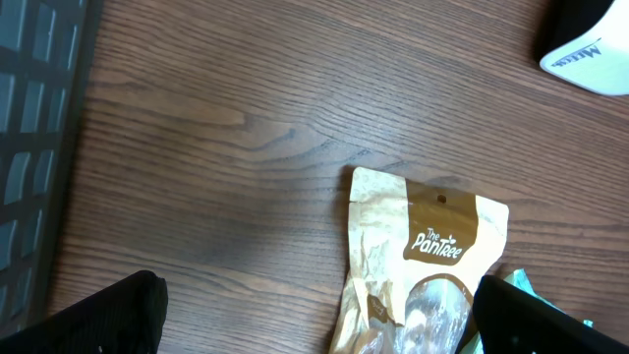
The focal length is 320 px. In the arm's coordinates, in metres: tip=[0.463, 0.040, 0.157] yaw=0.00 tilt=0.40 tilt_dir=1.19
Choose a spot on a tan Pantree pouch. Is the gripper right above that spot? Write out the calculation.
Tan Pantree pouch: pixel (428, 231)
Going straight down, the gripper lands at: (283, 202)
Offset right in the image ≈ 0.104 m
Offset up in the image ≈ -0.017 m
Image right, in the arm's axes = (cos(yaw), sin(yaw)) = (cos(0.00), sin(0.00)) = (1.000, 0.000)
Image up, in the arm's axes = (-sin(yaw), cos(yaw)) = (0.000, 1.000)
Move = offset right · image right + offset up · image up = 0.104 · (1.000, 0.000) + (-0.017) · (0.000, 1.000) = (0.104, -0.017) m
New position = tip + move = (0.463, 0.040) + (0.104, -0.017) = (0.567, 0.023) m
Length of the move = √(0.104² + (-0.017)²) = 0.105 m
Lined up (within 0.02 m)? 0.105 ≥ 0.02, so no
